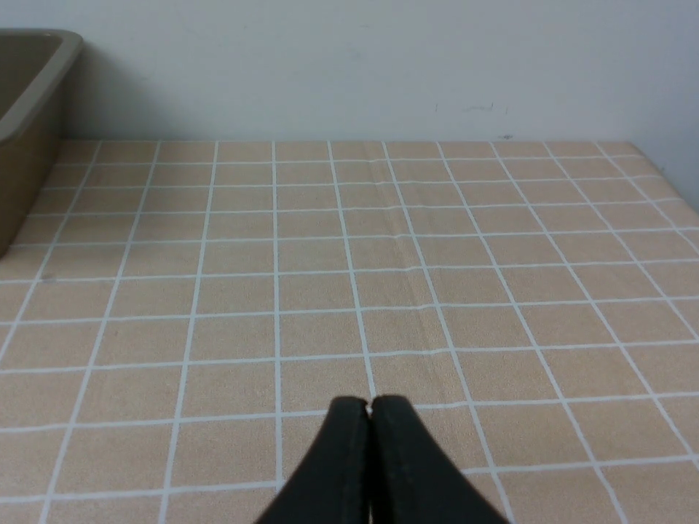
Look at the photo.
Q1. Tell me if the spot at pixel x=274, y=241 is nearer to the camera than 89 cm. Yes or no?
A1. Yes

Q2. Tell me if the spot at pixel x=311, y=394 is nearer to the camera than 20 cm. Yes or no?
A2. No

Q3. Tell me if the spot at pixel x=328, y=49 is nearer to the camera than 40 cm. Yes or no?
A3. No

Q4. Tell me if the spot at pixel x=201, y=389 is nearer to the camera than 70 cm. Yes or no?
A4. Yes

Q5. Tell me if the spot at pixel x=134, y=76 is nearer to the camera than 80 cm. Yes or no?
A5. Yes

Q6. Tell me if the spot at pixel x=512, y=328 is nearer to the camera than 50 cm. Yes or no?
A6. Yes

